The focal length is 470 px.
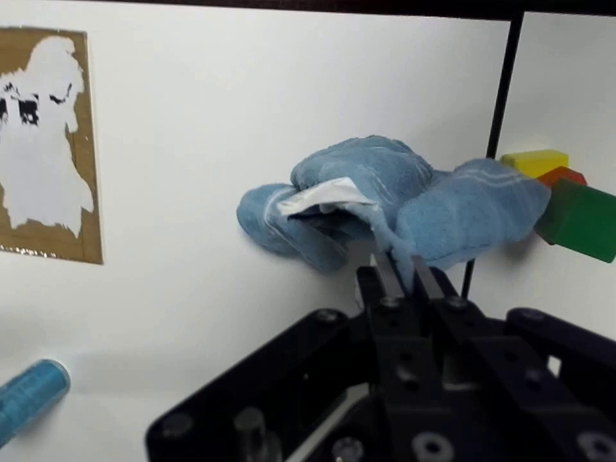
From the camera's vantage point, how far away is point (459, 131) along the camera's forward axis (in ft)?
1.617

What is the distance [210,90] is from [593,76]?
1.317 ft

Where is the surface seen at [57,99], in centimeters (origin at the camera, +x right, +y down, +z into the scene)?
(-30.7, -16.2, 58.5)

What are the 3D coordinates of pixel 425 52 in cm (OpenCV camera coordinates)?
(12.1, -18.4, 48.1)

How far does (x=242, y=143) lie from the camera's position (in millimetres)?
550

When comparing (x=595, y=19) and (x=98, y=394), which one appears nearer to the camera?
(x=595, y=19)

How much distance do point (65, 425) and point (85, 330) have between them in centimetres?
17.8

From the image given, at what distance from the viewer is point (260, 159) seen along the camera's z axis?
550 mm

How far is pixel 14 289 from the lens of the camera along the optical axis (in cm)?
68.2

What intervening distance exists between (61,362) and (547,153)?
70.2 centimetres

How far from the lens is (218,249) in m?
0.595

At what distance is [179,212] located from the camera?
0.592m

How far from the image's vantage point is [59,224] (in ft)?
2.081

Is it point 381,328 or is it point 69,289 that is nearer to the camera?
point 381,328

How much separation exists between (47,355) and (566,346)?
0.759m

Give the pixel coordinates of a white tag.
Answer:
(328,194)

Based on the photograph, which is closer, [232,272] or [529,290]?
[529,290]

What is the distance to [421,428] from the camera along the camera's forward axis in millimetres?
78
